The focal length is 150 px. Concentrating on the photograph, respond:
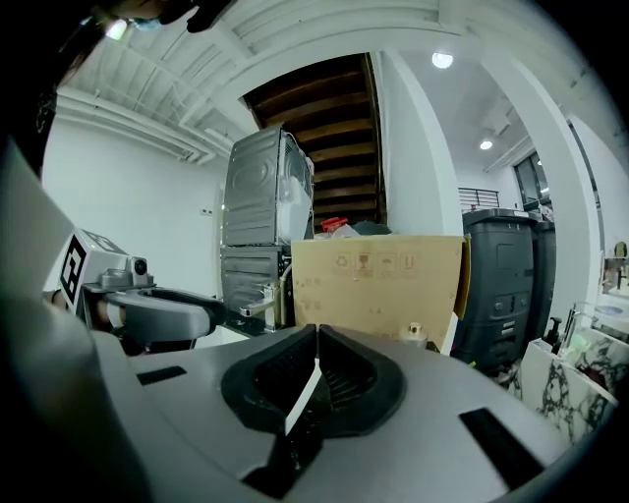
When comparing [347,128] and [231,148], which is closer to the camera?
[347,128]

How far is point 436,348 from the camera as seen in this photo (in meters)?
0.305

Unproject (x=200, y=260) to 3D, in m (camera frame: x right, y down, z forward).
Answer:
(-1.811, 0.135, 1.968)

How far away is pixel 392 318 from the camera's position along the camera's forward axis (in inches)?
15.02

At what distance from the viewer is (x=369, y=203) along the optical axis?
2.096 metres

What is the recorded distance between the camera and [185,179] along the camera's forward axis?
1666 millimetres

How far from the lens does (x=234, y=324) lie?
476 mm

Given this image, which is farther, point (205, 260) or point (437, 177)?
point (205, 260)

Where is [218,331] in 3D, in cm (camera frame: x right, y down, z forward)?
(-37.2, 30.3, 46.7)

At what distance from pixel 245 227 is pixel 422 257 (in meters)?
0.923

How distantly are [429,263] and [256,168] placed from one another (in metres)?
1.044

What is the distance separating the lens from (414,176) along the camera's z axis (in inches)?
31.23

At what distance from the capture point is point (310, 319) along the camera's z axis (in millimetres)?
472

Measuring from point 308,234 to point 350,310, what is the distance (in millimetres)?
745

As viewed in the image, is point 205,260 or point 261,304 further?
point 205,260

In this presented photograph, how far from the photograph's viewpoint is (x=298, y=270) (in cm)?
46.8

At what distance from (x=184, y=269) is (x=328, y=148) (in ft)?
8.386
